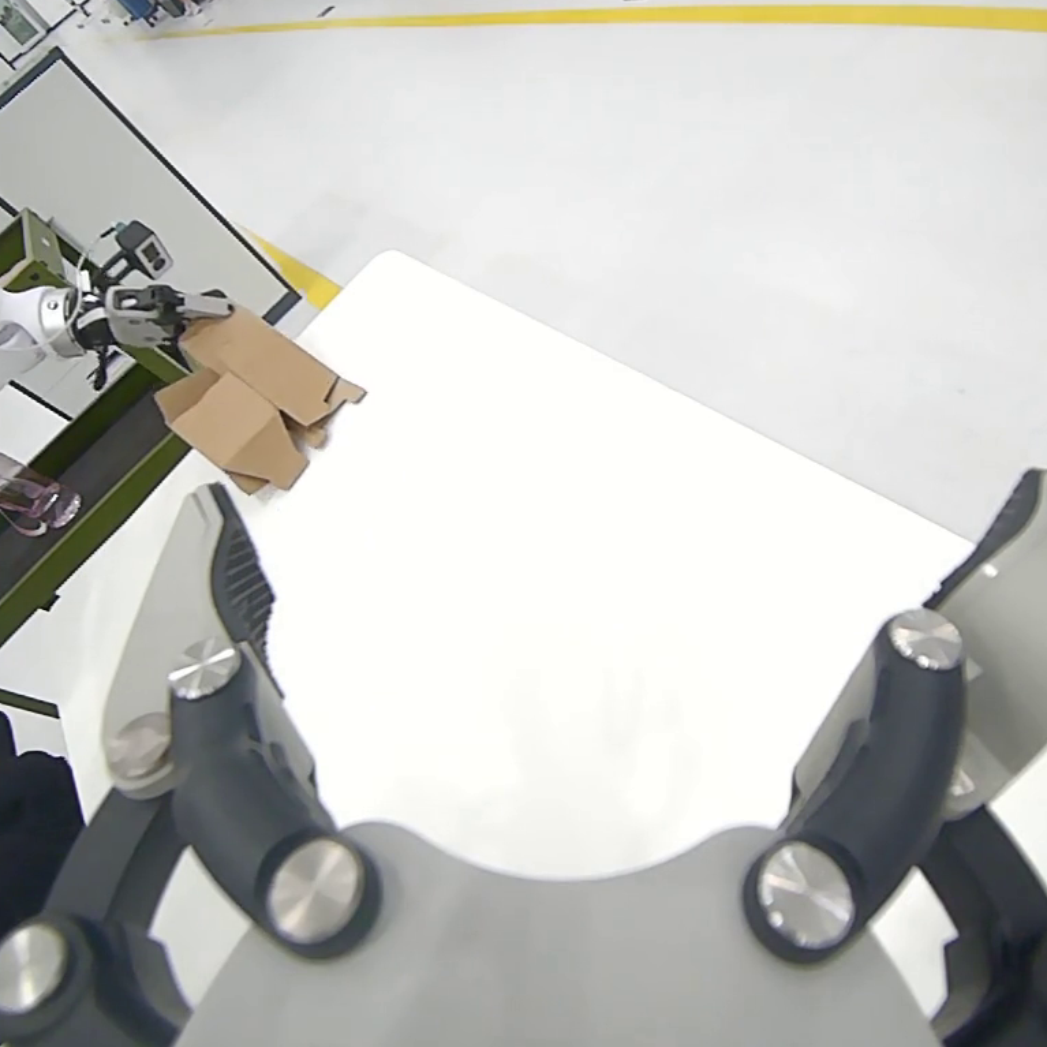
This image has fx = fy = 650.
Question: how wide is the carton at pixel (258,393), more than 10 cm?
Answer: yes

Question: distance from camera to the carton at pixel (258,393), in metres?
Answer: 0.653 m

